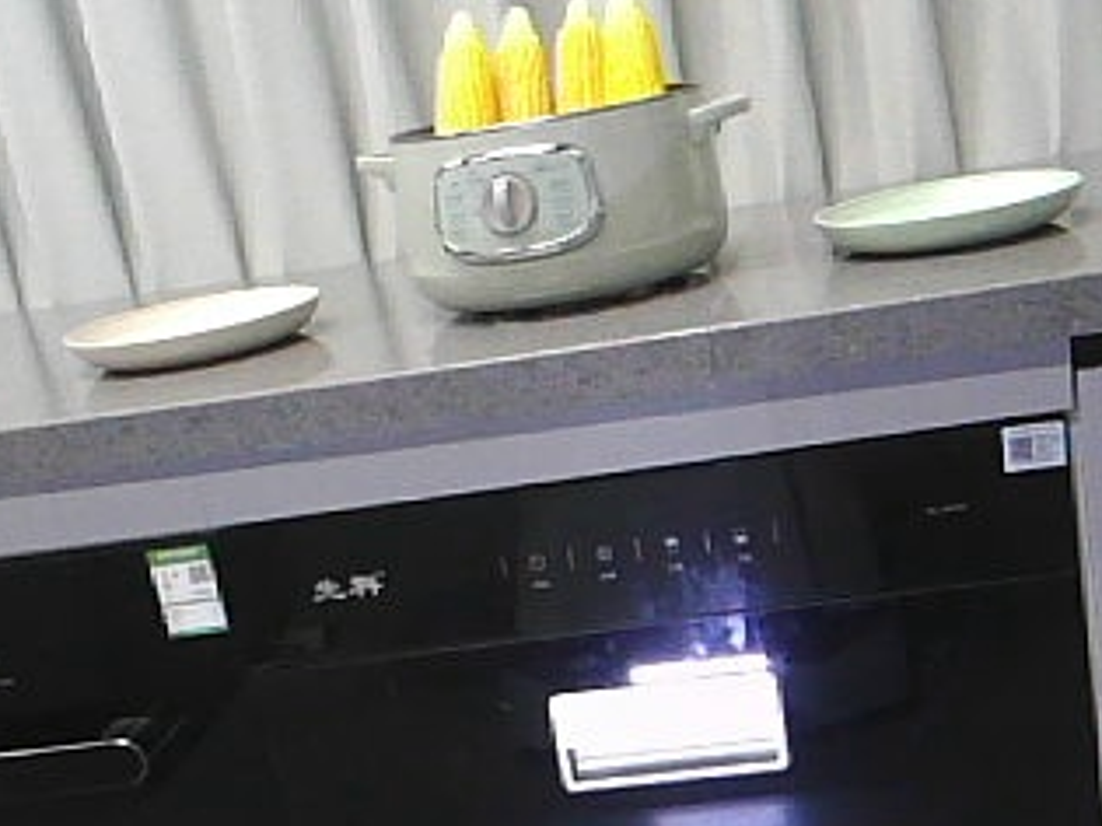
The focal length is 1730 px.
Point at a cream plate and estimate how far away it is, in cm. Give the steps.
Location: (267, 309)
Edge pixels: (76, 351), (314, 308)
Apparent span = sqrt((314 - 76)^2 + (351 - 308)^2) = 242 px
Physical span: about 17.5 cm
Depth = focal length * physical span / apparent span = 1730 * 17.5 / 242 = 125.1 cm
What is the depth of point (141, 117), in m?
1.718
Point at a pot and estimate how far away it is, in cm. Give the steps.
Location: (554, 211)
Edge pixels: (401, 232), (719, 177)
Apparent span = sqrt((719 - 401)^2 + (232 - 177)^2) = 323 px
Physical span: about 23.4 cm
Depth = focal length * physical span / apparent span = 1730 * 23.4 / 323 = 125.3 cm
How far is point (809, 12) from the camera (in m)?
1.635
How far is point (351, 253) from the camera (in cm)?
175.5
